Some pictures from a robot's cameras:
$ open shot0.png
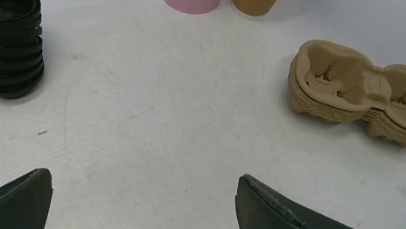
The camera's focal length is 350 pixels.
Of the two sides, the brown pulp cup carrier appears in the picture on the right.
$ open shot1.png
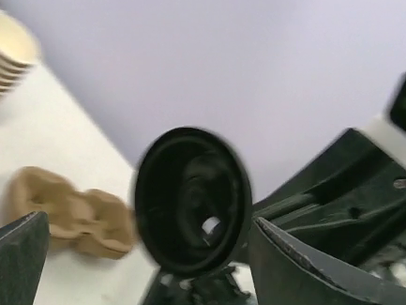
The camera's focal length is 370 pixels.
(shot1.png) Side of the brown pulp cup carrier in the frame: left.
